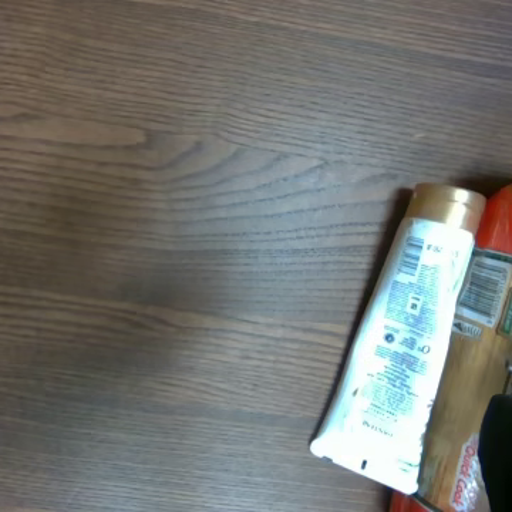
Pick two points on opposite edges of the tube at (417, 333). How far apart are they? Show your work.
Actual size ~ 21.2 cm
Opposite edges: (360, 474), (474, 194)
Apparent size = sqrt((474 - 360)**2 + (474 - 194)**2) = 302 px
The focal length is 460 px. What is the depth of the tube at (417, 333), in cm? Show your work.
Depth = focal length * actual size / apparent size = 460 * 21.2 / 302 = 32.3 cm
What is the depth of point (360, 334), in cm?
33.4
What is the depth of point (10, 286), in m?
0.33
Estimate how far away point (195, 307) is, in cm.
33.6
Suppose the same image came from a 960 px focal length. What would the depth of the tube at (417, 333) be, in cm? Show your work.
Depth = focal length * actual size / apparent size = 960 * 21.2 / 302 = 67.4 cm
